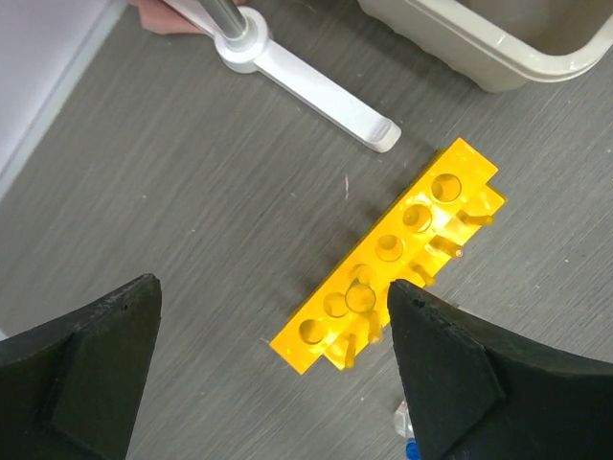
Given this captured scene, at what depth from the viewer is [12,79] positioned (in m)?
0.435

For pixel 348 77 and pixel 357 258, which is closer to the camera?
pixel 357 258

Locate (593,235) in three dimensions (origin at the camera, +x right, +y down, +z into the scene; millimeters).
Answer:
(261, 5, 393)

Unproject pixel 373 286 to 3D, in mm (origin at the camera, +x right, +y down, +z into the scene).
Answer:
(53, 45, 338)

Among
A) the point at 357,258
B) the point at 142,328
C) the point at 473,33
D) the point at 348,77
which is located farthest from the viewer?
the point at 348,77

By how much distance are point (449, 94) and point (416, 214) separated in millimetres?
149

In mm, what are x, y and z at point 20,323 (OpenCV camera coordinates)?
(-369, 121, 506)

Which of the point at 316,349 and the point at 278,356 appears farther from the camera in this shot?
the point at 278,356

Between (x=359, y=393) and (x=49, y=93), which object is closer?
(x=359, y=393)

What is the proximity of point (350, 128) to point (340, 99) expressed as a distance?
30 mm

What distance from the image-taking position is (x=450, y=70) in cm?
40.6

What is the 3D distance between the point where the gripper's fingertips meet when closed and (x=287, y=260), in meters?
0.293

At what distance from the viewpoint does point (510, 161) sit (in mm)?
401

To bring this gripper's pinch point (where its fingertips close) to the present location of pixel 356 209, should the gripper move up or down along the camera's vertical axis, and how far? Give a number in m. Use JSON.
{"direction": "up", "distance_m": 0.040}

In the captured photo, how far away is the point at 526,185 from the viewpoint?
0.400 m

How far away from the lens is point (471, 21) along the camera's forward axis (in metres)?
0.265

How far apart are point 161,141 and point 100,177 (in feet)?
0.295

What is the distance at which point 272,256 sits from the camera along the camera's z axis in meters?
0.444

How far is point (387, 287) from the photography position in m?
0.335

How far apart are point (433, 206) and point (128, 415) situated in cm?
26.8

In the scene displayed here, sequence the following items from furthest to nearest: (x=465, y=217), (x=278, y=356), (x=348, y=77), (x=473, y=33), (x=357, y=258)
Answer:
(x=278, y=356) > (x=348, y=77) > (x=465, y=217) > (x=357, y=258) > (x=473, y=33)

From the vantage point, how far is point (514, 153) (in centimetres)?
40.0

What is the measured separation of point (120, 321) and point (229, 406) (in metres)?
0.397

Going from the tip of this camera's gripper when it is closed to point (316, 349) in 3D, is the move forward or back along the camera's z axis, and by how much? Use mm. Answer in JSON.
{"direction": "forward", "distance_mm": 200}

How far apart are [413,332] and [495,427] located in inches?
1.79

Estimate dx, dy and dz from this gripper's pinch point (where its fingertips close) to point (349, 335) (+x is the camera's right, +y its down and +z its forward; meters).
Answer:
(0.050, 0.076, 0.226)

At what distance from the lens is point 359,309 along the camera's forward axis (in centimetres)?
34.2
